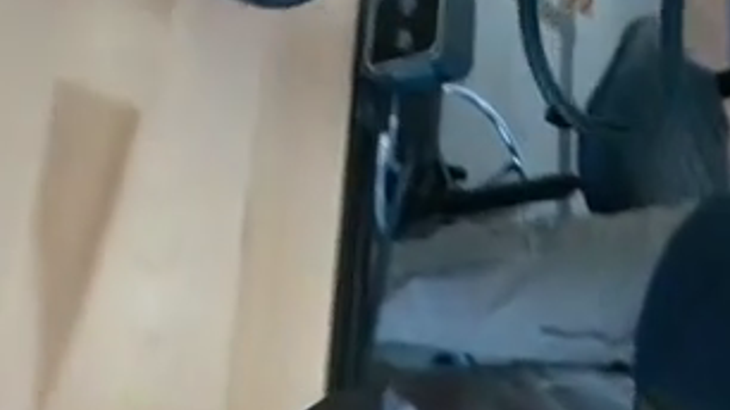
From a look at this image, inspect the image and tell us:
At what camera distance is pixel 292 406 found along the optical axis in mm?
337

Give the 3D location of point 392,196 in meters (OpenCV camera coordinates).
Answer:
(0.015, -0.004, 0.391)

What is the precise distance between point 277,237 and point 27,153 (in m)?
0.11

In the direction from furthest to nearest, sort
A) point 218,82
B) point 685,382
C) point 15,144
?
point 685,382 → point 218,82 → point 15,144

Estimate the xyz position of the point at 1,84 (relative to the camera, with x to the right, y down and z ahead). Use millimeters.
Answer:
(-119, -39, 272)

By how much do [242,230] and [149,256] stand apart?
0.04 metres

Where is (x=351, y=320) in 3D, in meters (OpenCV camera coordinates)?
(-0.006, 0.055, 0.365)

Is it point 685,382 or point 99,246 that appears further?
point 685,382

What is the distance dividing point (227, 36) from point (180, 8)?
0.02 meters

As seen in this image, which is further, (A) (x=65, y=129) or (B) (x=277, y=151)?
(B) (x=277, y=151)

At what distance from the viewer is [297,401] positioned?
1.110ft

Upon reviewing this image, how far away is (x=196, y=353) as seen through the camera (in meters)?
0.31

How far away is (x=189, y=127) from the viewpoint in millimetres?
320

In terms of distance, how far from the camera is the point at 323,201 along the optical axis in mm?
363

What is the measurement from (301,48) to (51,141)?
12.6 centimetres

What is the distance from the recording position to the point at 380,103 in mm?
391

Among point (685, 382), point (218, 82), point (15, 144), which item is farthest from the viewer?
point (685, 382)

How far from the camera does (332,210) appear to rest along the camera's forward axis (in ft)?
1.20

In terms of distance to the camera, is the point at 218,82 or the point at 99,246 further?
the point at 218,82

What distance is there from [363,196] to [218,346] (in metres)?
0.11

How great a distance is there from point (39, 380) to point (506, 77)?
1636 mm

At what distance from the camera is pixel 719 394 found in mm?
433

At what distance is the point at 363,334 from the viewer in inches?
14.54
